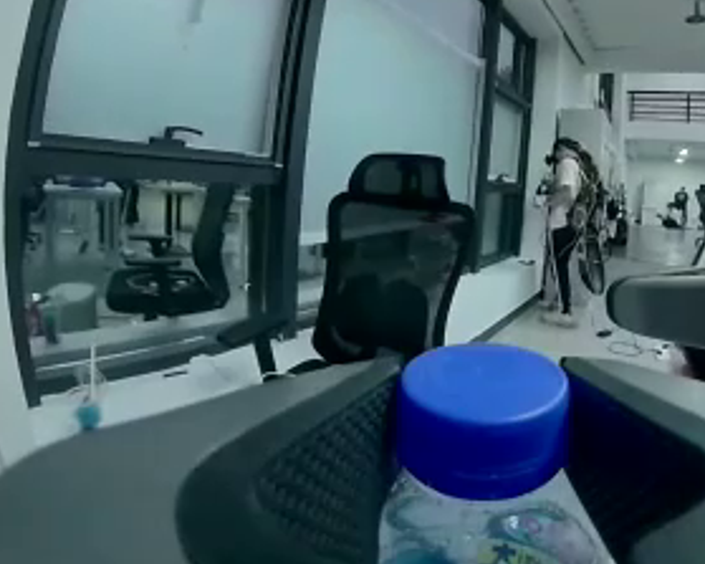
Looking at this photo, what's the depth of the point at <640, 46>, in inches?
Roughly 110.9 inches.
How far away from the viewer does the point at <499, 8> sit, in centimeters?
Roughly 229.9 centimeters.
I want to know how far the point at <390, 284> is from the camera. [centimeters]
Roughly 122.9 centimeters.
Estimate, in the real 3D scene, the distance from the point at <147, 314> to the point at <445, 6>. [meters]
Roughly 2.334 meters.
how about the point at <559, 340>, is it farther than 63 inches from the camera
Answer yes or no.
Yes.
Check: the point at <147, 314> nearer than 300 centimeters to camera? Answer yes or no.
Yes.
